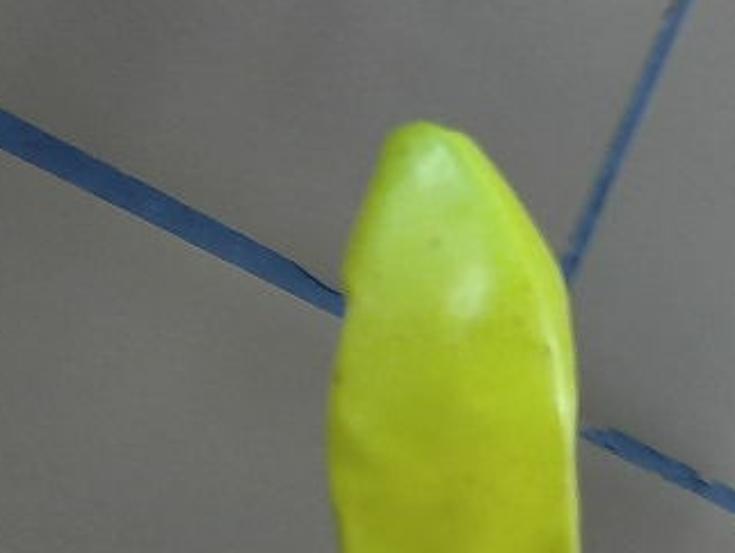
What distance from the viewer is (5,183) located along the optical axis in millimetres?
301

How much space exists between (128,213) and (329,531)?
5.50 inches

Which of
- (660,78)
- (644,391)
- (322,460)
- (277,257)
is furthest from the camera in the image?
(644,391)

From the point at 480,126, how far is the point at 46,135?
0.514 feet

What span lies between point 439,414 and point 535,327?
1.7 cm

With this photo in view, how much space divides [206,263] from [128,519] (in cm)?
8.4

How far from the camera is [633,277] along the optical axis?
0.44 meters

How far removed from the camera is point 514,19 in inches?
15.10

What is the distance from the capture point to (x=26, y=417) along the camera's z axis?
31.8cm

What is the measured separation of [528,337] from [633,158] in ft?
1.00

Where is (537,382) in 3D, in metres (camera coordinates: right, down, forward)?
(0.023, 0.014, 0.142)

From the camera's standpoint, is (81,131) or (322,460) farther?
(322,460)

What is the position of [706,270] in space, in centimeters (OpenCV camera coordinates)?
(15.0, -0.3, 46.7)

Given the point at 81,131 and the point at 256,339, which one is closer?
the point at 81,131

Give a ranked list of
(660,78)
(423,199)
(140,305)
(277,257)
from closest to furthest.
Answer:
(423,199) → (140,305) → (277,257) → (660,78)

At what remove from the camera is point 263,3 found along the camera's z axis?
330mm

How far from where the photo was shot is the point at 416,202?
0.15m

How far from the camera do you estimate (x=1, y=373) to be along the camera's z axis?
311 mm

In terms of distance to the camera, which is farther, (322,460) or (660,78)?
(660,78)

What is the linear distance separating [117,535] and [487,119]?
0.625 ft

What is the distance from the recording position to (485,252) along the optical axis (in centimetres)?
14.5

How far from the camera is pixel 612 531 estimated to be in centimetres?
46.7

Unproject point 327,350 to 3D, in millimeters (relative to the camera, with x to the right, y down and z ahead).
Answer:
(-14, 26, 369)
